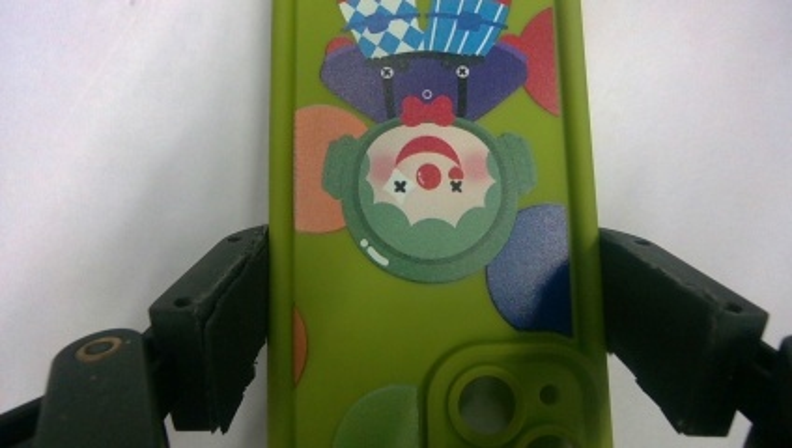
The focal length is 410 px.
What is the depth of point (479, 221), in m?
0.083
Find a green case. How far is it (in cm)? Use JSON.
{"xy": [438, 344], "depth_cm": 8.0}
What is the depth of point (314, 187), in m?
0.084
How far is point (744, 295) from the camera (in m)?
0.103
